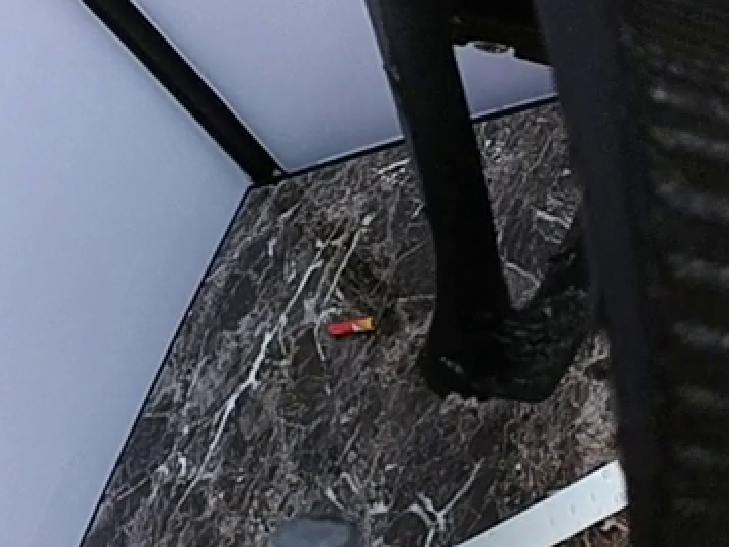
the surface at (1, 477) depth estimate - 23 inches
nearest pick (the surface at (173, 211), the surface at (102, 418)) - The surface at (102, 418)
camera proximity the surface at (503, 302) vs the surface at (82, 152) - The surface at (503, 302)
depth separation the surface at (707, 159) to the surface at (284, 51) - 29 inches
